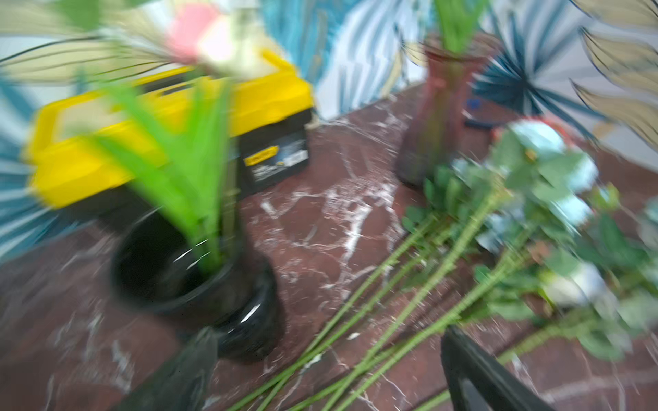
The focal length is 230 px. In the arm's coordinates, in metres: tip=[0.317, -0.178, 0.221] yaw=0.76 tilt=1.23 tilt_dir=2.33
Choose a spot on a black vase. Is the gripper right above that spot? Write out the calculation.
Black vase: at (171, 270)
Going straight down, the gripper lands at: (328, 399)
Offset right in the image ≈ -0.135 m
Offset up in the image ≈ 0.071 m
Image right, in the arm's axes = (cos(yaw), sin(yaw)) = (cos(0.76), sin(0.76)) = (0.725, 0.689)
Image up, in the arm's axes = (-sin(yaw), cos(yaw)) = (-0.689, 0.725)
Move = offset right * image right + offset up * image up = -0.135 * (0.725, 0.689) + 0.071 * (-0.689, 0.725) = (-0.147, -0.042) m
Goal = tip + move = (0.317, -0.178) + (-0.147, -0.042) = (0.170, -0.220) m
Length of the move = sqrt((-0.147)^2 + (-0.042)^2) = 0.153 m
Lined up (within 0.02 m)? 0.153 >= 0.02, so no
